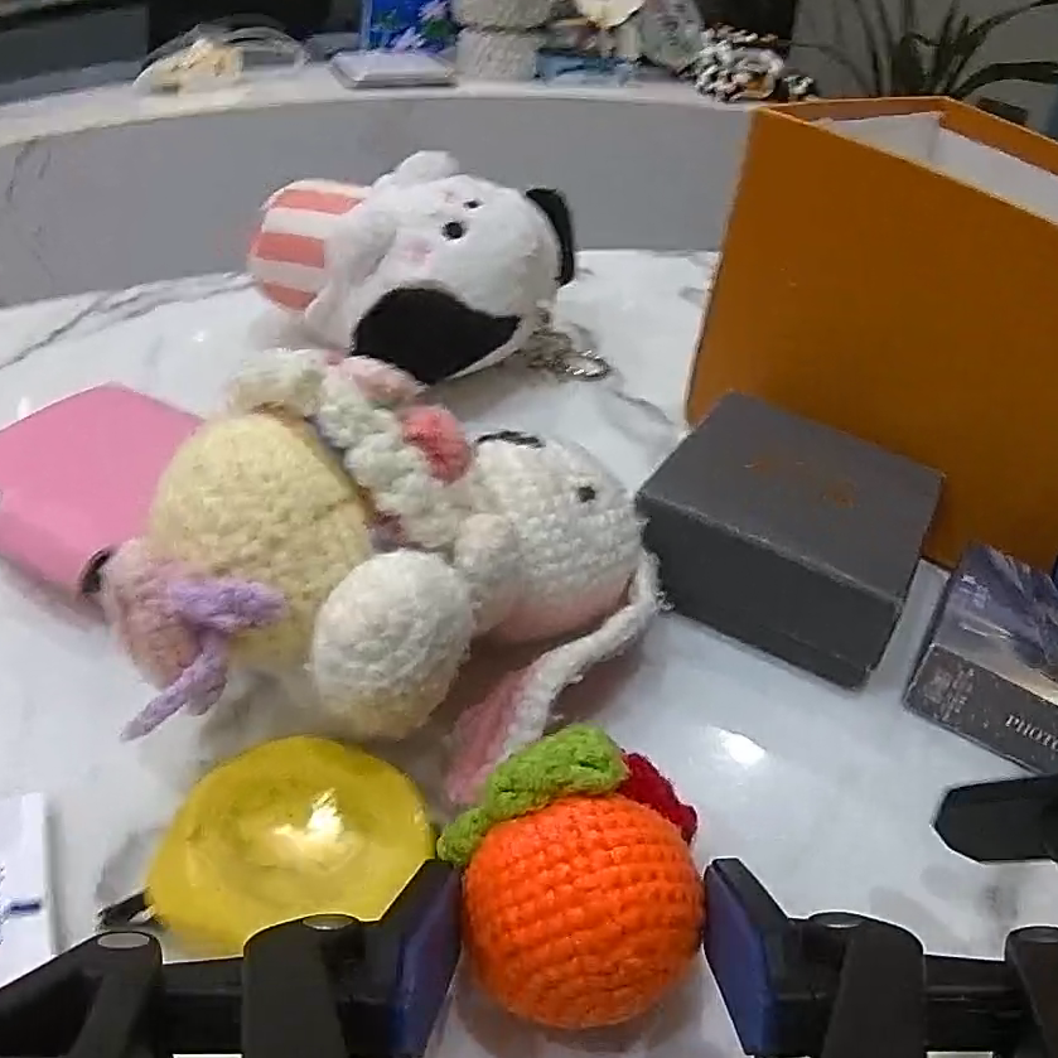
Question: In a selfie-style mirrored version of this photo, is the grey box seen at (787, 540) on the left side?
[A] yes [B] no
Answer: [A] yes

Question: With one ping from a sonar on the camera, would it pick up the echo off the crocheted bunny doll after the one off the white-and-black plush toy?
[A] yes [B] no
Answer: [B] no

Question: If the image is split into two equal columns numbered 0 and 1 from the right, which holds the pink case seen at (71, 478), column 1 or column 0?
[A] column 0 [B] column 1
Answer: [B] column 1

